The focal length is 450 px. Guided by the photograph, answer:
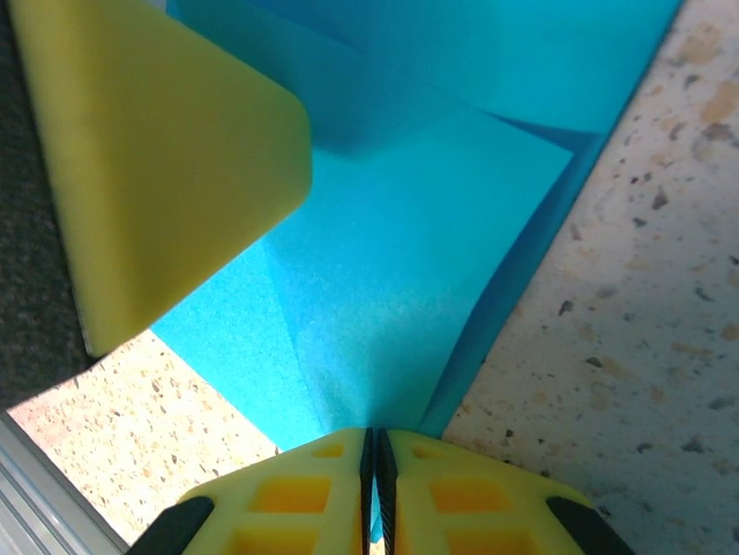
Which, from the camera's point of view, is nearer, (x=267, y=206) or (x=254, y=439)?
(x=267, y=206)

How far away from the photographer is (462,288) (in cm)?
7.5

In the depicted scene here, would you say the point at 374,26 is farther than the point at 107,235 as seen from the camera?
Yes

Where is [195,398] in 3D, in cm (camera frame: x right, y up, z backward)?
(-5.1, -3.3, -13.0)

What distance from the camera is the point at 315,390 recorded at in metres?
0.101

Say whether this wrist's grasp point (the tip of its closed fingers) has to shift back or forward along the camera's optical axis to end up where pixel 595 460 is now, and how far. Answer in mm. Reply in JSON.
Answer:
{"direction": "back", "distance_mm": 23}

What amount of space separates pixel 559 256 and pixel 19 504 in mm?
336

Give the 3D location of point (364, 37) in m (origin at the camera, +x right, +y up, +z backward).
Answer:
(-0.001, 0.040, -0.073)

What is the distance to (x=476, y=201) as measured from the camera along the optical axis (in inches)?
2.74

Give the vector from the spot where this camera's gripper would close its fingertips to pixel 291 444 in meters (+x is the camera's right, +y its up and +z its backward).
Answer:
(-0.021, -0.005, -0.017)

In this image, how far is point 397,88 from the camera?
0.072 meters

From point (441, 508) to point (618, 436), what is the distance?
0.029m

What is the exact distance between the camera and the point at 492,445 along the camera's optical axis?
0.080m

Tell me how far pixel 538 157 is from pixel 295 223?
4.8 centimetres

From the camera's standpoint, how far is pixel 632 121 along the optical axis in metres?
0.057

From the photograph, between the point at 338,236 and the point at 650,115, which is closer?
the point at 650,115

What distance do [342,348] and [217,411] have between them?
0.054 m

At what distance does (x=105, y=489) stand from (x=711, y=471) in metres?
0.208

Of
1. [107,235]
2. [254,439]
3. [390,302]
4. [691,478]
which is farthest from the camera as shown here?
[254,439]

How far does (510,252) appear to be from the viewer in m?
0.069

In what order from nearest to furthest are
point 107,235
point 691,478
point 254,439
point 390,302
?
1. point 107,235
2. point 691,478
3. point 390,302
4. point 254,439

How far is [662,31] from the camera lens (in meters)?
0.053

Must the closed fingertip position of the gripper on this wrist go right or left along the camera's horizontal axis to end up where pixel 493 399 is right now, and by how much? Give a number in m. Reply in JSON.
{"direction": "right", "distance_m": 0.020}

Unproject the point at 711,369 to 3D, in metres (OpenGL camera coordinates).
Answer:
(0.045, -0.011, -0.059)

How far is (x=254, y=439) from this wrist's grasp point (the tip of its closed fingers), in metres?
0.042

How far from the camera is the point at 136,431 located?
0.156 meters

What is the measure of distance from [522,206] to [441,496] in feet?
0.149
